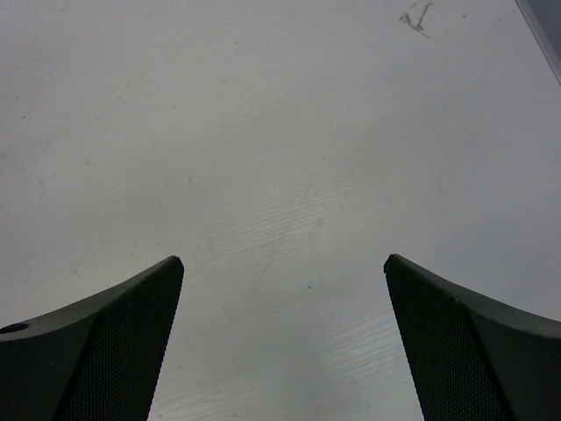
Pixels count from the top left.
The spot at <451, 167> is at a depth of 30 cm.
In the real scene, the spot at <143, 227> and the spot at <247, 321> are separated by 12 cm, point to point.
Looking through the camera, the spot at <247, 321> is about 28 cm away.
The 3D distance between the spot at <424, 127> and the spot at <327, 120> comes to 9 cm.
The image puts the spot at <95, 172> at a depth of 30 cm.
